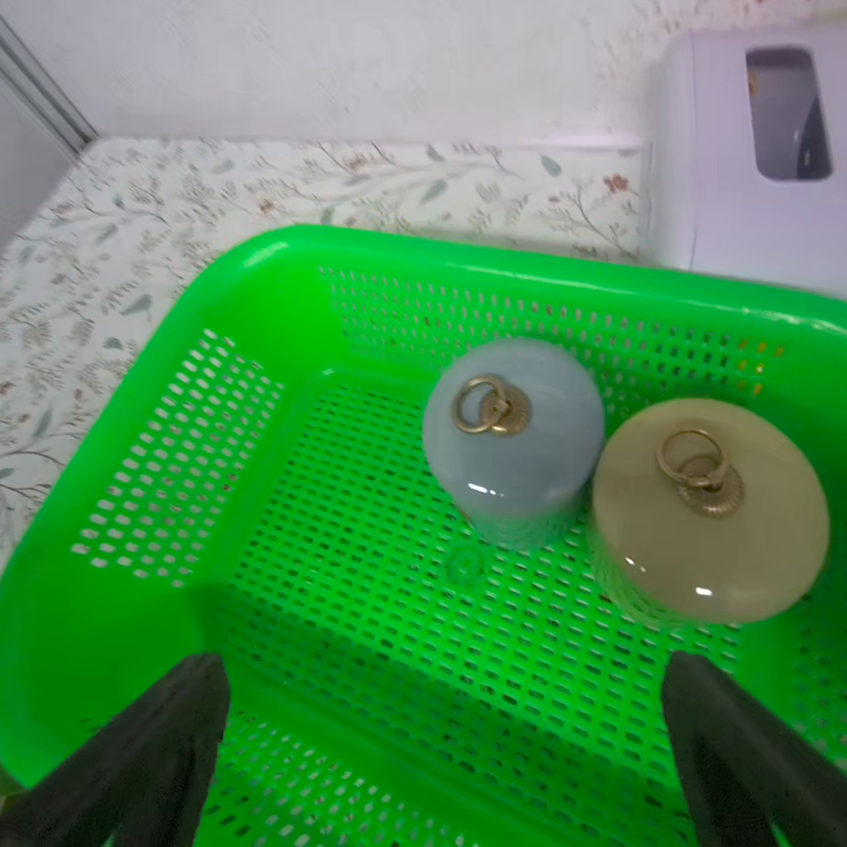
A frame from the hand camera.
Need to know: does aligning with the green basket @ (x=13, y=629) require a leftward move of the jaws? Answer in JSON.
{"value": true}

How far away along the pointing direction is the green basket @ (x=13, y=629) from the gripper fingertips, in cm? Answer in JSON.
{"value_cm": 8.4}

